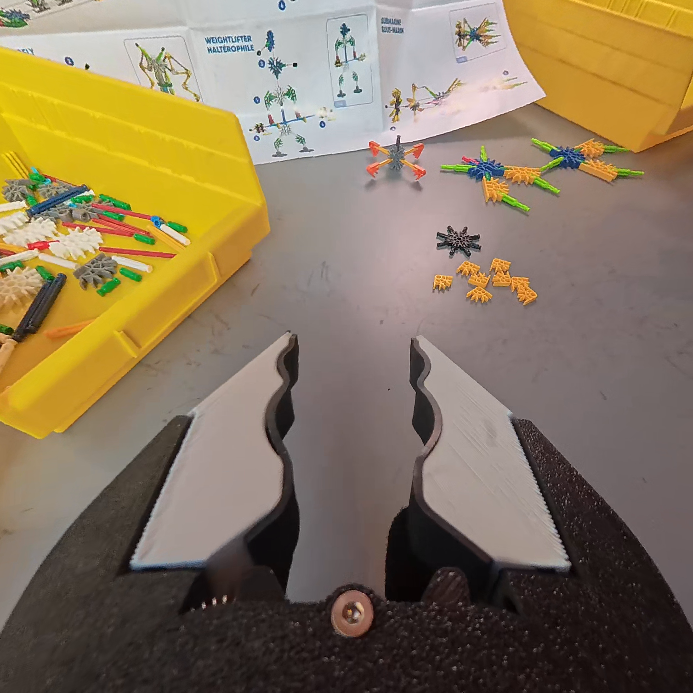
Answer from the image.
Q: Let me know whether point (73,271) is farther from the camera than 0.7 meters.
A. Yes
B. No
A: B.
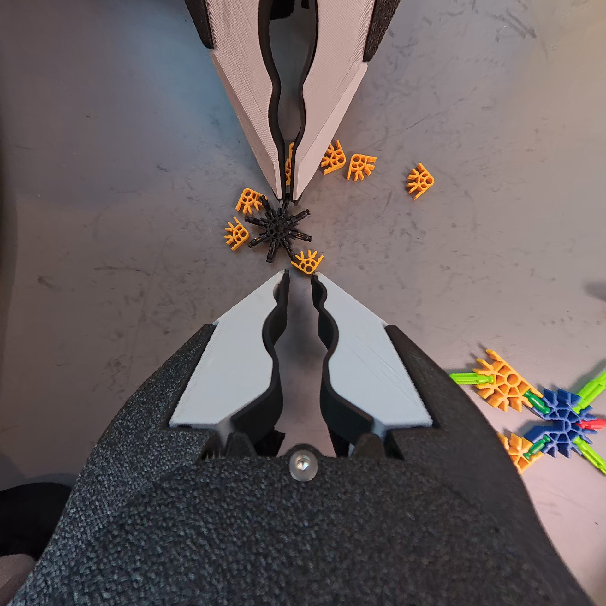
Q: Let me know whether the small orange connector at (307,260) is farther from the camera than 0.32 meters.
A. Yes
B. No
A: B.
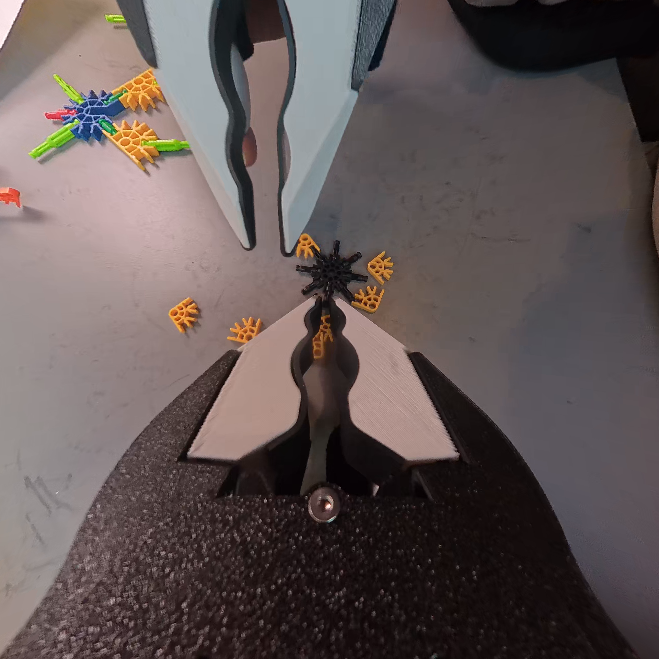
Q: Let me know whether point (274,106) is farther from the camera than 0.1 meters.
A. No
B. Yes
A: B.
